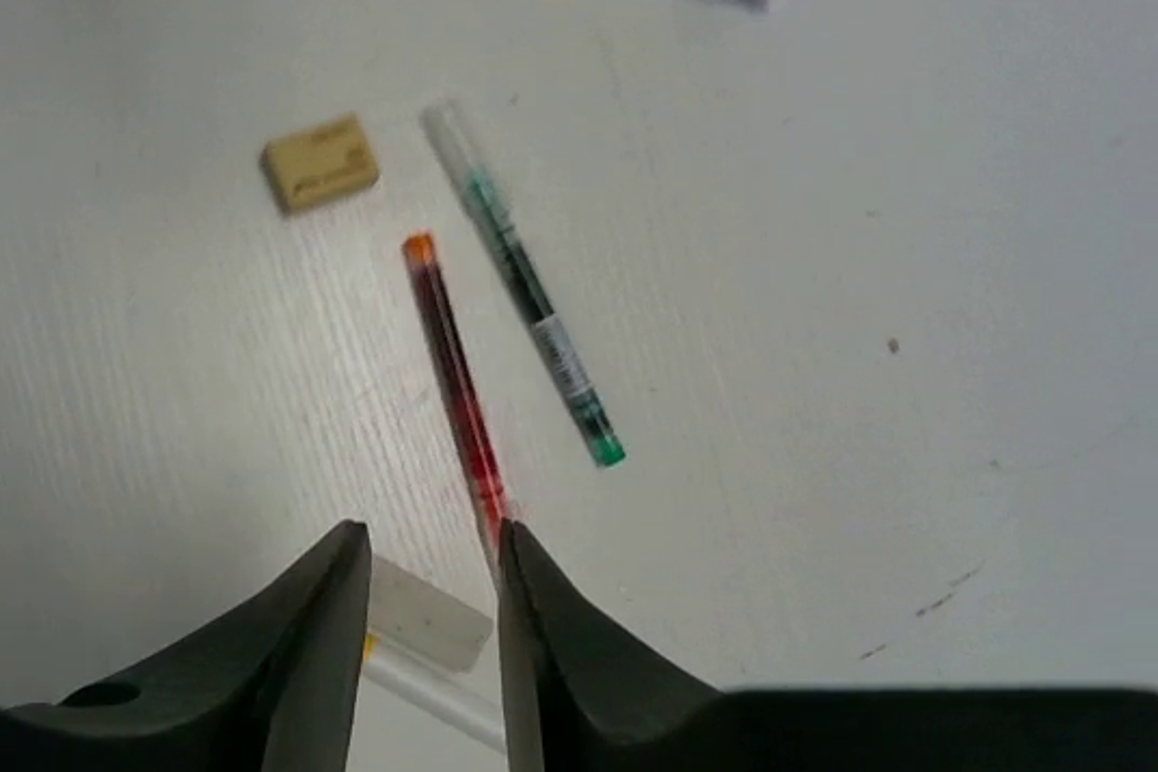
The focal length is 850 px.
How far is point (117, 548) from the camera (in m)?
0.27
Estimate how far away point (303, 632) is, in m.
0.10
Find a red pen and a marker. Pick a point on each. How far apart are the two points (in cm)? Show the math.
Red pen: at (435, 310), depth ≈ 29.3 cm
Marker: at (446, 122), depth ≈ 29.8 cm
Offset in the image plane ≈ 6.7 cm
Depth offset = 29.8 − 29.3 = 0.5 cm
Total distance = √(offset in the image plane² + depth offset²) = √(6.7² + 0.5²) = 6.7 cm
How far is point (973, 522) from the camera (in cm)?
36.6
